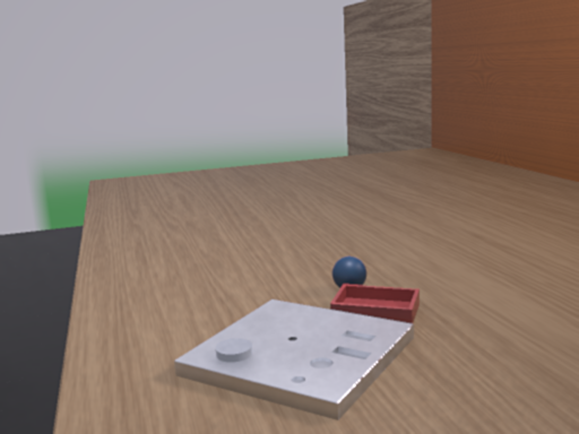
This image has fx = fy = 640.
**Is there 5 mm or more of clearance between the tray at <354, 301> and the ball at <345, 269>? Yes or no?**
yes

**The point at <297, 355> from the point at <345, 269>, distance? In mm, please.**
183 mm

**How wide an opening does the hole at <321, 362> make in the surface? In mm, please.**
19 mm

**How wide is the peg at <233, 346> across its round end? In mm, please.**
32 mm

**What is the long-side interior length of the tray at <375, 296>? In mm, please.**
75 mm

